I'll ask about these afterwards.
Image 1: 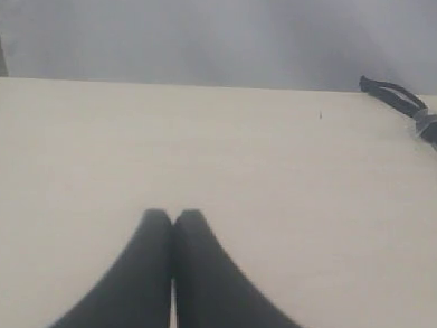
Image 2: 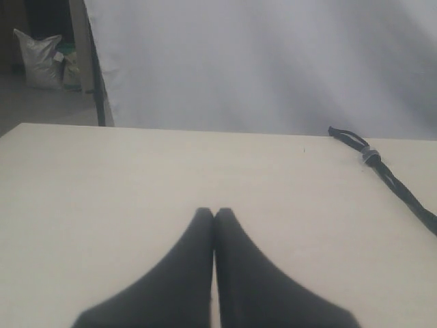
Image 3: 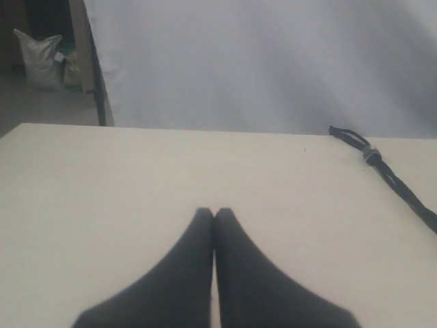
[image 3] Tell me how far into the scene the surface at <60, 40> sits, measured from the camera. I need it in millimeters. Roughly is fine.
About 3141 mm

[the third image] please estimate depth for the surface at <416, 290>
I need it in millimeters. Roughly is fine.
About 350 mm

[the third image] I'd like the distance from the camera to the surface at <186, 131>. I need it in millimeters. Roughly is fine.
About 672 mm

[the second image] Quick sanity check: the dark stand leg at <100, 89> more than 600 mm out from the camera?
Yes

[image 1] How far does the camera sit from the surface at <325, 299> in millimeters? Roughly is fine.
About 393 mm

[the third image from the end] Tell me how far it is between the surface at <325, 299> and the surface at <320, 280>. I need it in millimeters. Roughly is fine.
About 17 mm

